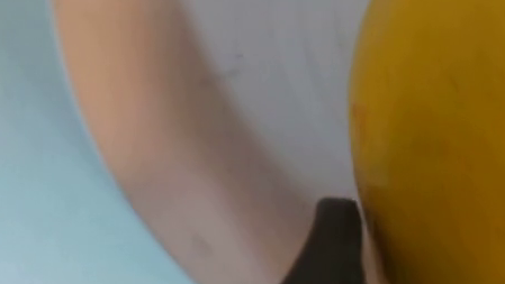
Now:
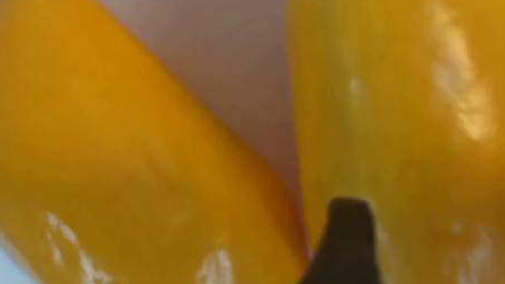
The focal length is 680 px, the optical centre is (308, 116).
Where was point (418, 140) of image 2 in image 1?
out of view
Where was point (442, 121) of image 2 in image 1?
out of view
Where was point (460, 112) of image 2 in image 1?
out of view
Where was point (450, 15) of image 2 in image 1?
out of view
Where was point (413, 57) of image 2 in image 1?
out of view
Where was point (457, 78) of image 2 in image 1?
out of view
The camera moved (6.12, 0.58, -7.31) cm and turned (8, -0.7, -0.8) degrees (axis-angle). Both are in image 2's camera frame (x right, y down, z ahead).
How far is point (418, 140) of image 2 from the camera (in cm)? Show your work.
Match in image 1: out of view, so can't triangulate
Depth ~ 13.6 cm
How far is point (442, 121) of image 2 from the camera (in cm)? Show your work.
Match in image 1: out of view, so can't triangulate
Depth ~ 13.6 cm
